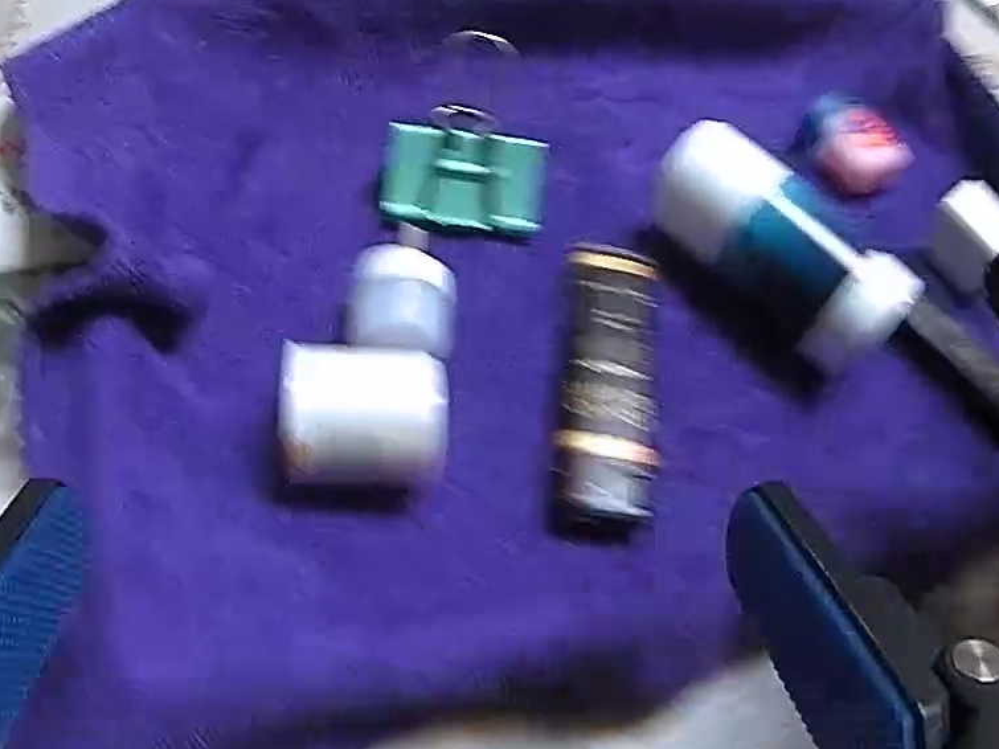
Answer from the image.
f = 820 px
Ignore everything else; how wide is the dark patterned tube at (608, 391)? Something like 0.9 in.
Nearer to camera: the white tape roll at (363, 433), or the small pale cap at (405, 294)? It's the white tape roll.
